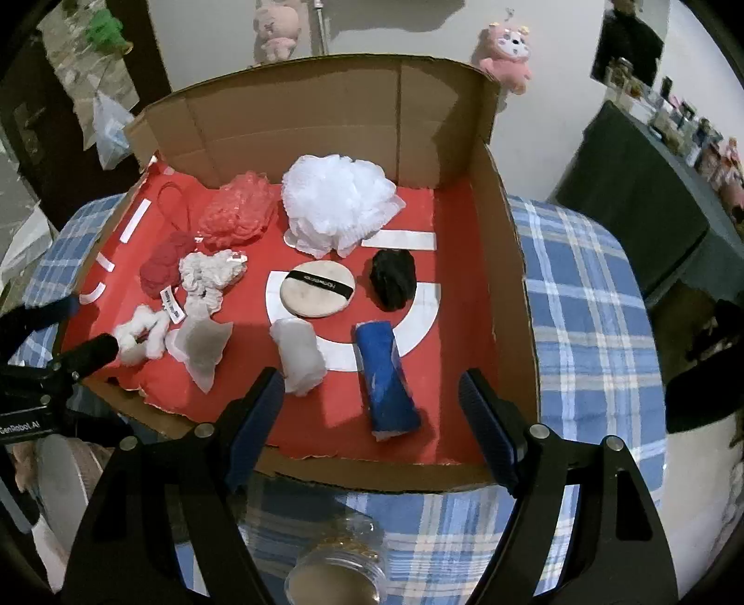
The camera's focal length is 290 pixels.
If the blue roll at (386, 381) should be pushed toward the crumpled tissue at (202, 344), do the fingers go on its right or left side in the camera image? right
If a printer prints this photo starting from its bottom edge, which of the round powder puff at (319, 288) or the blue roll at (386, 381) gets printed first? the blue roll
If I put my fingers on the right side of the crumpled tissue at (202, 344), from the camera's view, are they between the crumpled tissue at (202, 344) and the black pom at (393, 279)? yes
In a top-to-bottom list of what's in the photo, would the blue roll at (386, 381) be placed after the round powder puff at (319, 288)? yes
